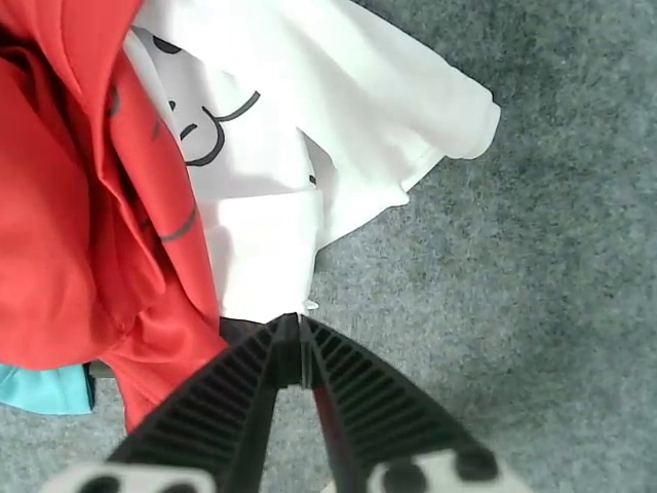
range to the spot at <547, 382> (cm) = 24.5
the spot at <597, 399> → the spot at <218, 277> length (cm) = 20.9
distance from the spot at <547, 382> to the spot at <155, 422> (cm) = 21.9
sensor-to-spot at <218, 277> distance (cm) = 18.9
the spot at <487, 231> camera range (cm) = 22.3
